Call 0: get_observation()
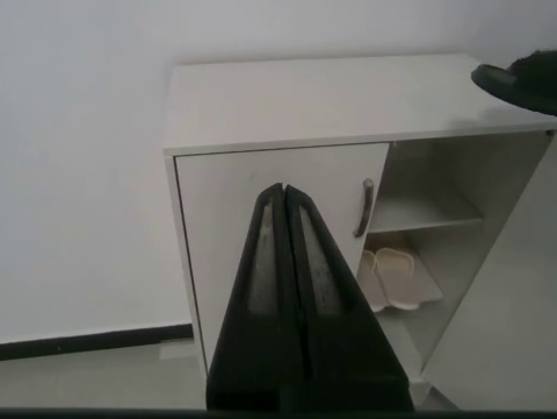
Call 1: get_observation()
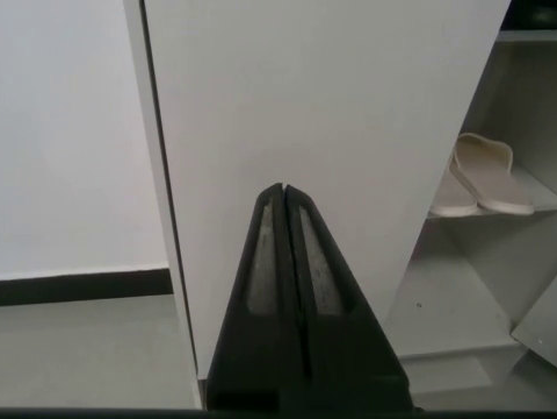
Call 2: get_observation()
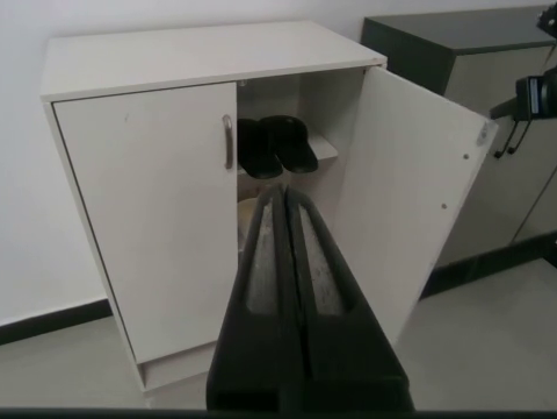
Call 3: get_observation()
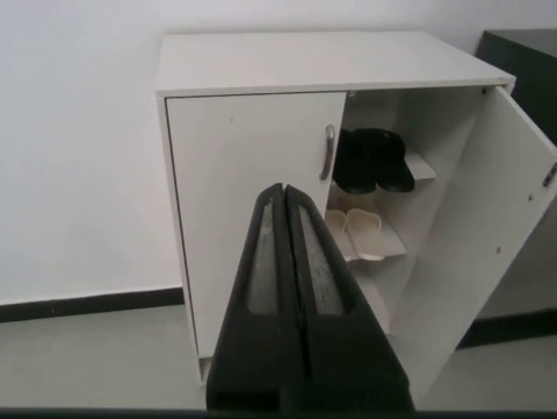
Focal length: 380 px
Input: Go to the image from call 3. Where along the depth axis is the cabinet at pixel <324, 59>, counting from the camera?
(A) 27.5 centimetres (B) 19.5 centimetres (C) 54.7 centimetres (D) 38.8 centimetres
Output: C
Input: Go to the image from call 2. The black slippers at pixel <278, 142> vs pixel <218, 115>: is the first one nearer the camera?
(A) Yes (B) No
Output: B
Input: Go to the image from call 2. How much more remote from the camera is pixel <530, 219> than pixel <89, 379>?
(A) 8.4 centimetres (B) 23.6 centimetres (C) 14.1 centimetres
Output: B
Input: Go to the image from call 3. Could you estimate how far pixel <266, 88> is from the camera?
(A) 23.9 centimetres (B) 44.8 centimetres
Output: B
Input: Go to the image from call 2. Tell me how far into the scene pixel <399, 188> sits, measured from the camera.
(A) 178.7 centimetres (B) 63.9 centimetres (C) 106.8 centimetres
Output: B
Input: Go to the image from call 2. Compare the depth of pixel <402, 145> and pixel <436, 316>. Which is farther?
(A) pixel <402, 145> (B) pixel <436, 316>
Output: B
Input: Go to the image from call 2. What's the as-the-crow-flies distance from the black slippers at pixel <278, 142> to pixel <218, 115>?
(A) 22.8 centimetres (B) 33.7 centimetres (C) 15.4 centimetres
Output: A
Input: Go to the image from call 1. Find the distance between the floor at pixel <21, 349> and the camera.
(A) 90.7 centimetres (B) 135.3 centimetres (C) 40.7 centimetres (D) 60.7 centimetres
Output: D
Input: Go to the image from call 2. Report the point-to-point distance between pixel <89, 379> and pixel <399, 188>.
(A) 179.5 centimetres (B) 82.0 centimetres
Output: B
